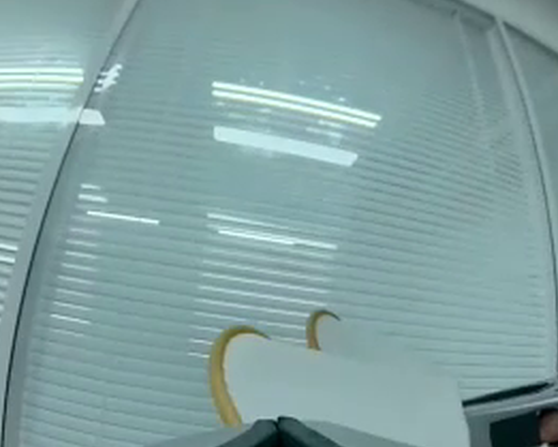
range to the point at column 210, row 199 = 55 cm
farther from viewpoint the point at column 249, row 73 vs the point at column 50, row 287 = the point at column 249, row 73
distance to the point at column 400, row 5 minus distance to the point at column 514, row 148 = 13 cm
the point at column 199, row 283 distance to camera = 50 cm
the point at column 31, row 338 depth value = 41 cm
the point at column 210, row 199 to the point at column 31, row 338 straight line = 38 cm
